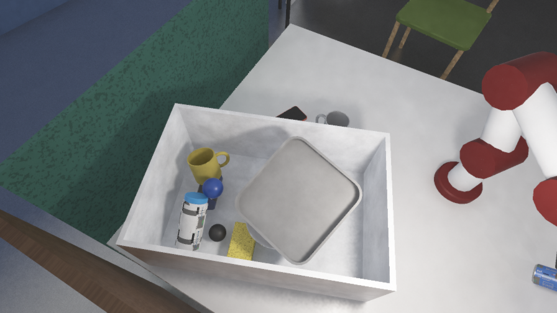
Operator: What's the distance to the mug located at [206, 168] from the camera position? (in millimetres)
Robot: about 850 millimetres
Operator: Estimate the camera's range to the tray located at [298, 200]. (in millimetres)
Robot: about 770 millimetres
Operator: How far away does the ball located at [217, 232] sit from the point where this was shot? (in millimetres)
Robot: about 850 millimetres
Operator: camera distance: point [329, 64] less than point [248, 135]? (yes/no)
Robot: no
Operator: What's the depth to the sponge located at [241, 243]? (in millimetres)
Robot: about 845 millimetres
